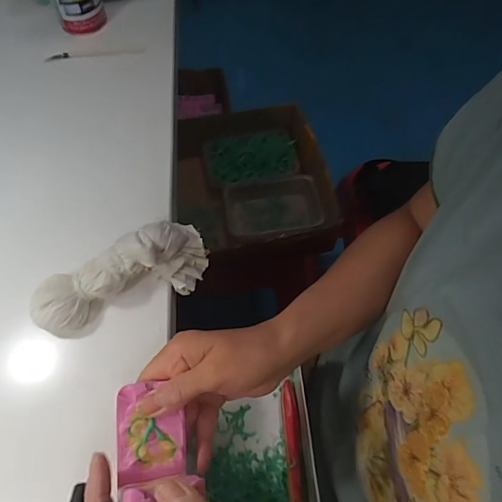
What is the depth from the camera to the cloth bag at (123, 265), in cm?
37.1
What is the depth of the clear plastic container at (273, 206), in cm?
72.8
